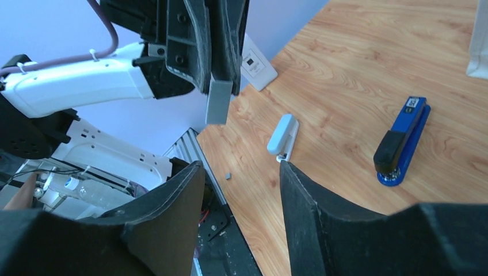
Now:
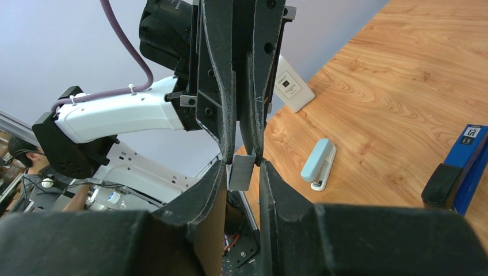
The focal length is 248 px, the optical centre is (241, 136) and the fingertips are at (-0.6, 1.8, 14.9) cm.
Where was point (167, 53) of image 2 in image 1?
[131, 14]
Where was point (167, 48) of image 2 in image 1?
[130, 7]
